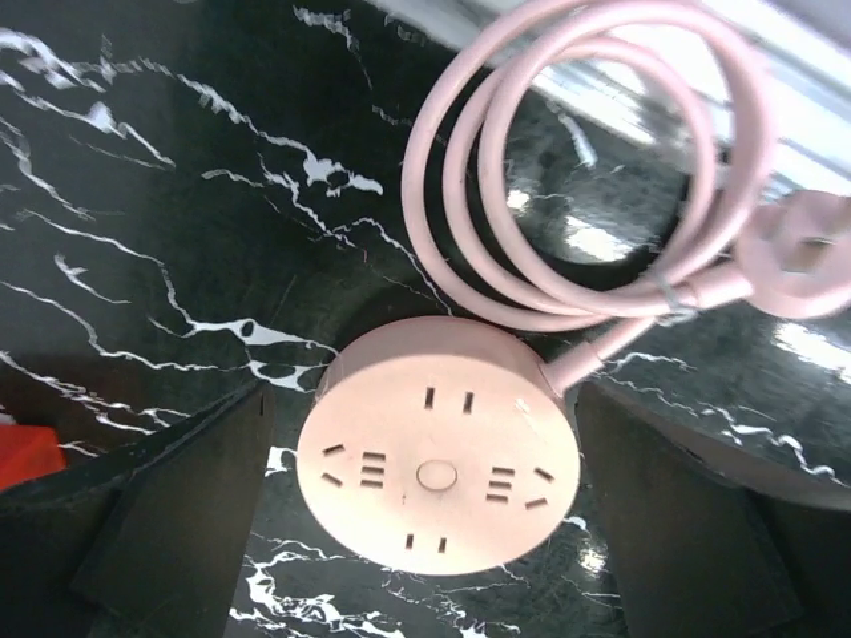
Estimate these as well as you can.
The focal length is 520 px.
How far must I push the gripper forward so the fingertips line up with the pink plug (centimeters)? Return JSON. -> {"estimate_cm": 3}
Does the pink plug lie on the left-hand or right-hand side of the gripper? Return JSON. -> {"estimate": "right"}
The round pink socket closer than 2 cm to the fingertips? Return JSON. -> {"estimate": false}
